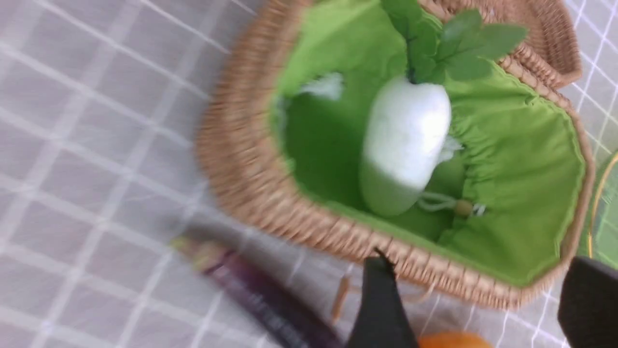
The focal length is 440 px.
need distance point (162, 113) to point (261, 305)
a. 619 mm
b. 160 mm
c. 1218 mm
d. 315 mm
b
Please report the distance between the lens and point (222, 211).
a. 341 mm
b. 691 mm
a
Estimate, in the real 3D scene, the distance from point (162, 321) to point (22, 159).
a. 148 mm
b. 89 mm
a
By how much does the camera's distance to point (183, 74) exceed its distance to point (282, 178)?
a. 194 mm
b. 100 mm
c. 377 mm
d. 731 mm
b
